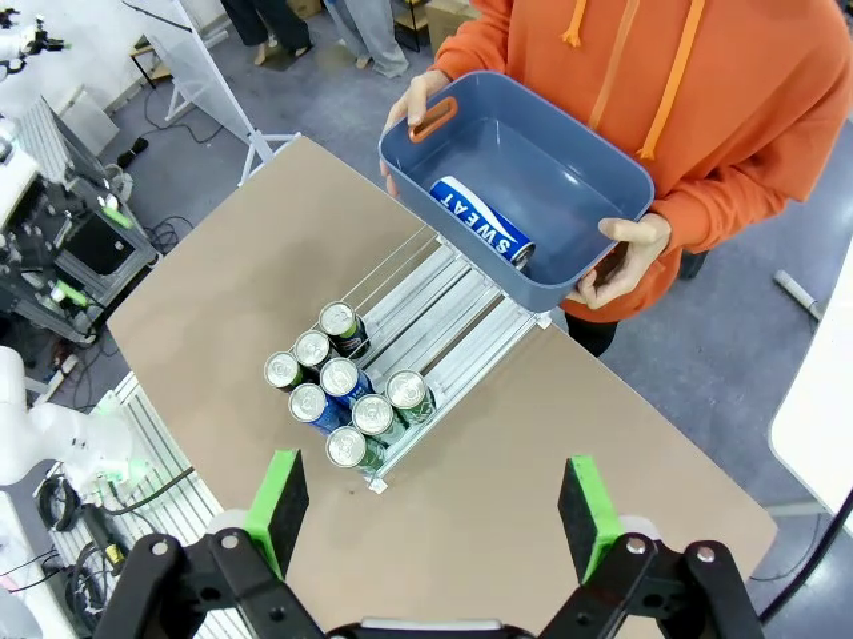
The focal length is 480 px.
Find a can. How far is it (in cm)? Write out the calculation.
Location: (377, 420)
Opposite edges: (365, 433), (391, 406)
Apparent size = sqrt((391 - 365)**2 + (433 - 406)**2) = 37 px
True size ~ 4.7 cm
Distance = focal length * true size / apparent size = 480 * 4.7 / 37 = 61.0 cm
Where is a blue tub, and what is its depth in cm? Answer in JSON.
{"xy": [552, 176], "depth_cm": 59.0}
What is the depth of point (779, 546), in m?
1.300
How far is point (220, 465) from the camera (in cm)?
73.7
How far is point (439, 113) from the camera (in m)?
0.568
